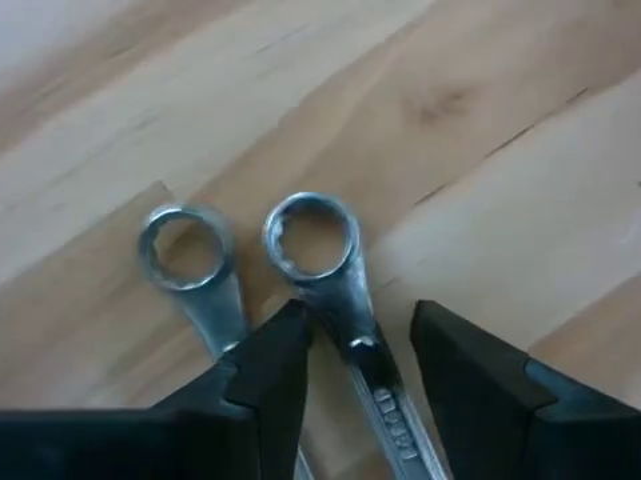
### How far do I need to slide sideways to line up with the silver wrench at 206,295?
1. 3.9 centimetres to the left 2. 3.9 centimetres to the right
1

### What's the distance to the silver wrench at 206,295 from the camera position?
1. 10.4 centimetres 2. 22.4 centimetres
1

